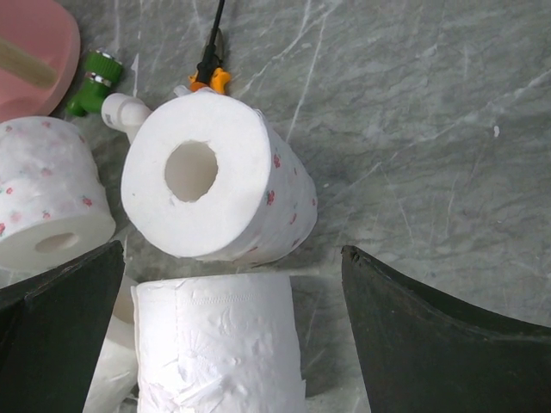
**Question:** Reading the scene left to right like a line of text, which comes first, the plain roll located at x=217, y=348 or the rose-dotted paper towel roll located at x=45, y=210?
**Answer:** The rose-dotted paper towel roll.

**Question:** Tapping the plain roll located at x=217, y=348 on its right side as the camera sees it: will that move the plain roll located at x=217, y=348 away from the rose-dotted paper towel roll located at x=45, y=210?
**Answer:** No.

